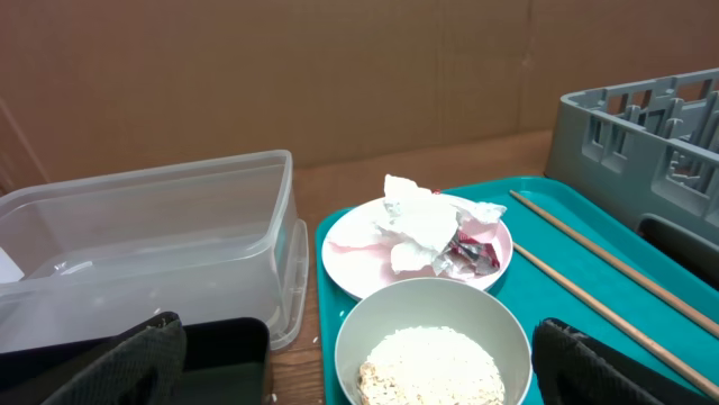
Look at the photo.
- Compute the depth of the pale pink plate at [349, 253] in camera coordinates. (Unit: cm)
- 38.4 cm
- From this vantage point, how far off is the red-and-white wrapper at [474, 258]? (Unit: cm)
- 32.3 cm
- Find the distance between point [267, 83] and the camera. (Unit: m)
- 0.548 m
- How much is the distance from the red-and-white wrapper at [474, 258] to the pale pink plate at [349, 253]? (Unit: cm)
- 12.8 cm
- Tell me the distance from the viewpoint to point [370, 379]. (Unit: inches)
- 9.6 in
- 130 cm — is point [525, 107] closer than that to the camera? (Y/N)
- Y
